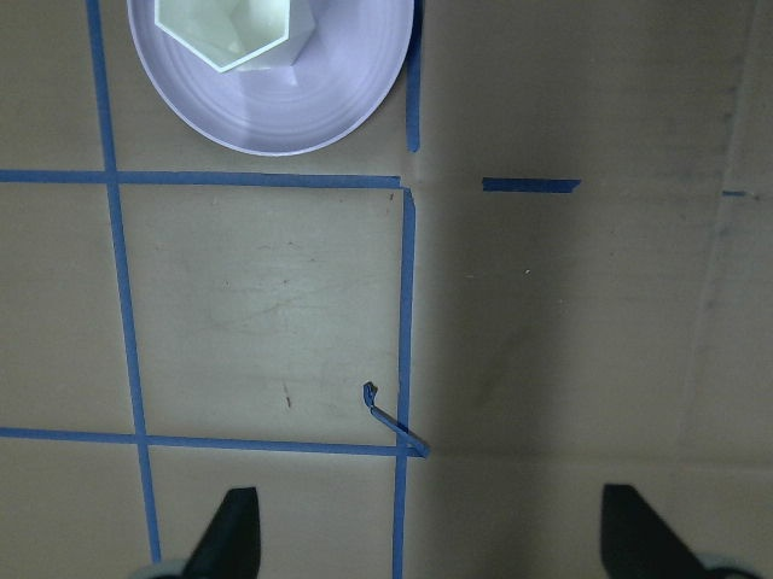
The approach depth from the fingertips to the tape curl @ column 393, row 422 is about 32.7 cm.
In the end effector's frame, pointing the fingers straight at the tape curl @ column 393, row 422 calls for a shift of 1.0 cm left and 9.4 cm down.
